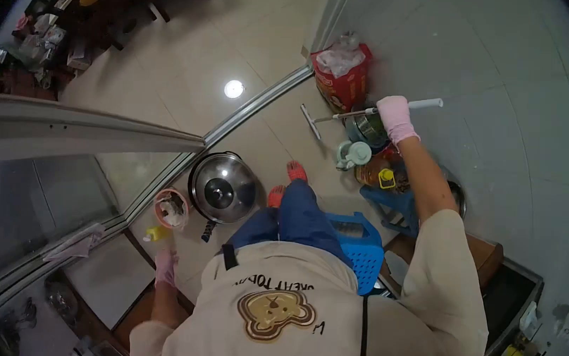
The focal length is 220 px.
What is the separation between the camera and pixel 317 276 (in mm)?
346

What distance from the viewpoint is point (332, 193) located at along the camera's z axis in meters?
1.37

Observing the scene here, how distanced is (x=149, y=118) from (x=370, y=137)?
1.99 metres

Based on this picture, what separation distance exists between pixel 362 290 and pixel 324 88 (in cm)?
101.3

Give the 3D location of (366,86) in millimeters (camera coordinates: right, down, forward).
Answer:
(424, -485, 1002)

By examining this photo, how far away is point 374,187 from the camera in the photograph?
4.110 feet

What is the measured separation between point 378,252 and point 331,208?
0.52m

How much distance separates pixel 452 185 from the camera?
2.591 feet

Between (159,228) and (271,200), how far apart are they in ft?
2.31

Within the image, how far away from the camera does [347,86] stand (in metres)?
0.94

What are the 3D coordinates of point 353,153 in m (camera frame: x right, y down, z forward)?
(0.334, -0.118, 1.007)

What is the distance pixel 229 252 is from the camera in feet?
1.37

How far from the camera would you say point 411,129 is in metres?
0.43

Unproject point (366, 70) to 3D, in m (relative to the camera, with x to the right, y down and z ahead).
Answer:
(0.371, -0.504, 0.863)

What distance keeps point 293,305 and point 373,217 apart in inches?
49.26

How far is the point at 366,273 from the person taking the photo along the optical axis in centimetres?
88.4

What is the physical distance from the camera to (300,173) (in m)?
1.25
